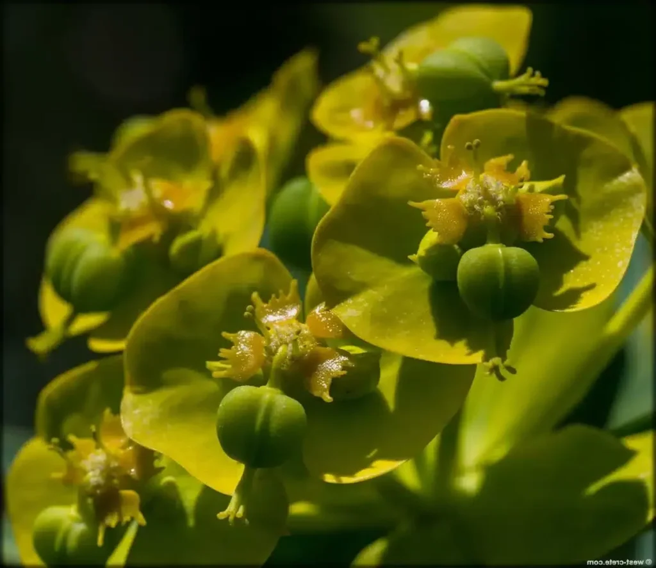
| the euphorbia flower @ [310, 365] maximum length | 1.9 cm |
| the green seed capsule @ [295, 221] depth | 8.9 cm |
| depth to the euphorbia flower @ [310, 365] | 7.7 cm |
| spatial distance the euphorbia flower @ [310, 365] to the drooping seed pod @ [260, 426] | 0.5 cm |
